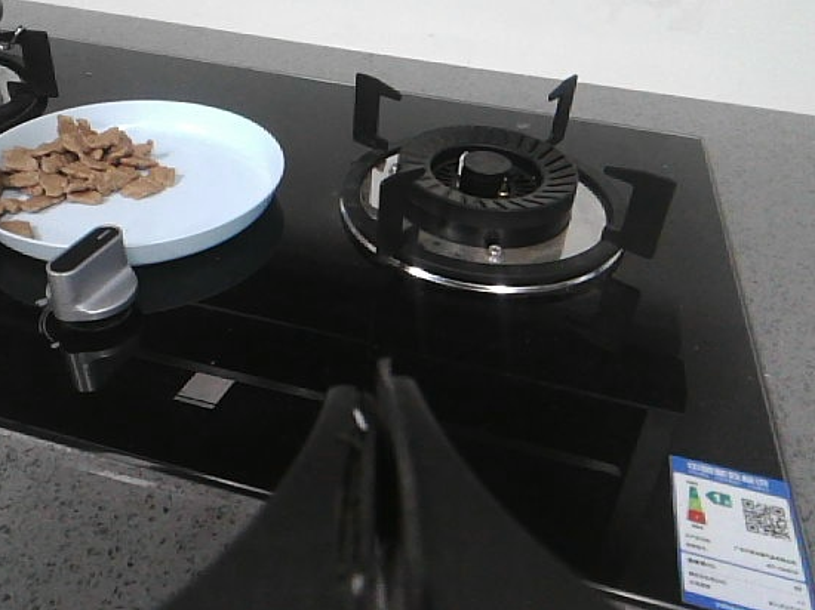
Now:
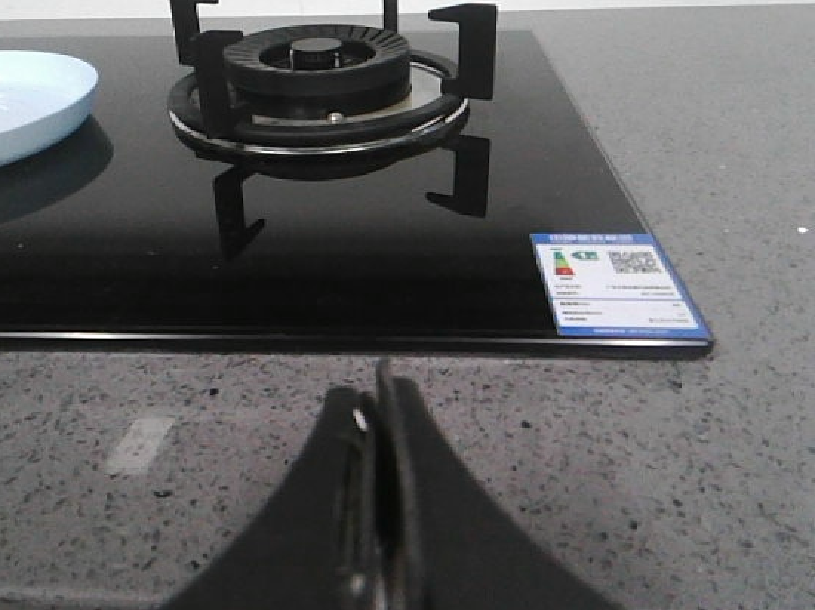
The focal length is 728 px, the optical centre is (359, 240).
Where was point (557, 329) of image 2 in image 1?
[681, 593]
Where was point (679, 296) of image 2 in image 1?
[802, 577]
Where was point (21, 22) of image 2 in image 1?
[205, 32]
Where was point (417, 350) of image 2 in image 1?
hidden
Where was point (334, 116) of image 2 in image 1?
[493, 249]
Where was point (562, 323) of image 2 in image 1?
[686, 587]
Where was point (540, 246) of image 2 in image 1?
[677, 475]
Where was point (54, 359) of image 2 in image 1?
[236, 501]
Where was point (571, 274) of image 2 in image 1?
[702, 522]
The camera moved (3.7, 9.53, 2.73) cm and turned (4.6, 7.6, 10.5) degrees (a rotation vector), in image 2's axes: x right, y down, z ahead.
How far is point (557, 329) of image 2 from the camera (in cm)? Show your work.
Match in image 1: (681, 593)
Lens distortion: small
Without the rotation = (681, 593) rotated by (-4.6, -7.6, -10.5) degrees = (644, 590)
Parallax in y = 590 - 329 = 261 px
Pixels from centre = 590 - 240 = 350 px
Depth = (focal length * move down - pixels from centre * move ahead) / parallax = (728 * 9.53 - 350 * 2.73) / 261 = (6937.84 - 955.5) / 261 = 5982.34 / 261 = 22.9 cm
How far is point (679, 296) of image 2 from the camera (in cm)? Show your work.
Match in image 1: (802, 577)
Lens distortion: small
Without the rotation = (802, 577) rotated by (-4.6, -7.6, -10.5) degrees = (747, 546)
Parallax in y = 546 - 296 = 250 px
Pixels from centre = 546 - 240 = 306 px
Depth = (focal length * move down - pixels from centre * move ahead) / parallax = (728 * 9.53 - 306 * 2.73) / 250 = (6937.84 - 835.38) / 250 = 6102.46 / 250 = 24.4 cm
